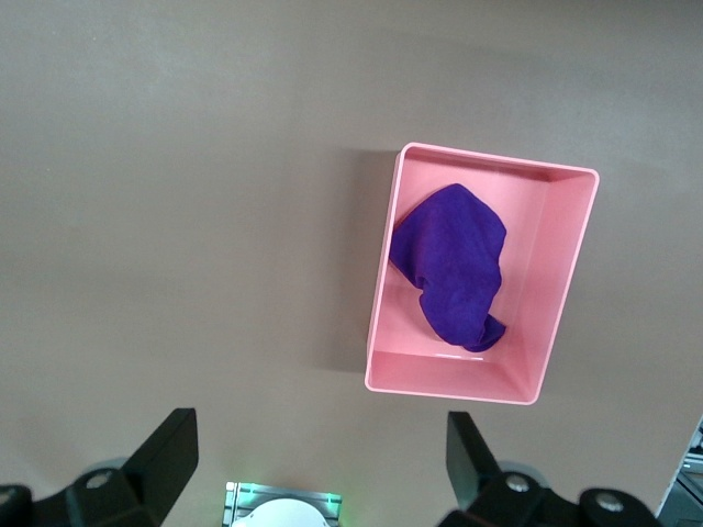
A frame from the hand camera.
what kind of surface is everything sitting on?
a plain, smooth grey surface
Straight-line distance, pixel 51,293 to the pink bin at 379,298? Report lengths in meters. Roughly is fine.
approx. 0.48 m
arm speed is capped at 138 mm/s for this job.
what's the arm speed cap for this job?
the arm speed is capped at 138 mm/s.
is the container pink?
yes, the container is pink.
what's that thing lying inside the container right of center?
it's a crumpled purple cloth.
